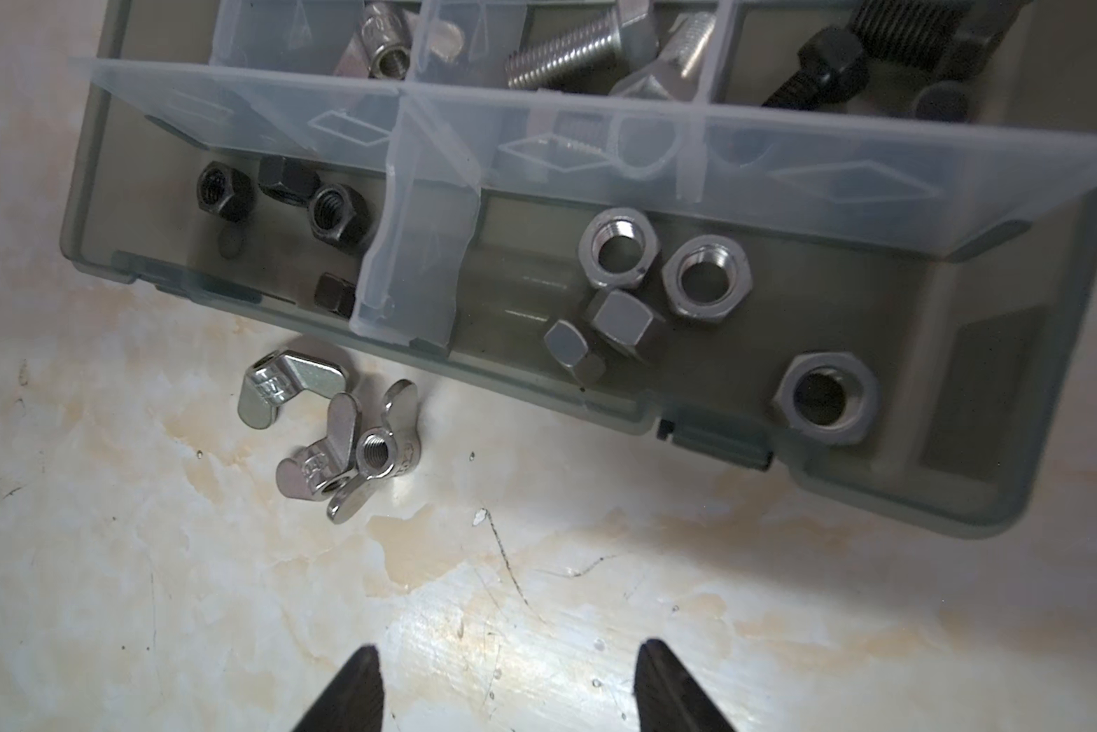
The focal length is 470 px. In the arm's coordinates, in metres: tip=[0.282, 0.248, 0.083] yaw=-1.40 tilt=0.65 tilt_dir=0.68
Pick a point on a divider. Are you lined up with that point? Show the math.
Divider: pixel (581, 137)
Going straight down, the gripper lands at: (588, 588)
Error right in the picture ~ 0.009 m
Error up in the picture ~ 0.117 m
Picture right, in the arm's axes = (cos(yaw), sin(yaw)) = (cos(-1.40), sin(-1.40)) = (0.170, -0.985)
Picture up, in the arm's axes = (-sin(yaw), cos(yaw)) = (0.985, 0.170)
Move = error right * picture right + error up * picture up = 0.009 * (0.170, -0.985) + 0.117 * (0.985, 0.170) = (0.117, 0.011) m
Goal = tip + move = (0.282, 0.248) + (0.117, 0.011) = (0.399, 0.259) m
Length of the move = sqrt(0.117**2 + 0.011**2) = 0.118 m
Lined up (within 0.02 m)? 0.118 >= 0.02, so no
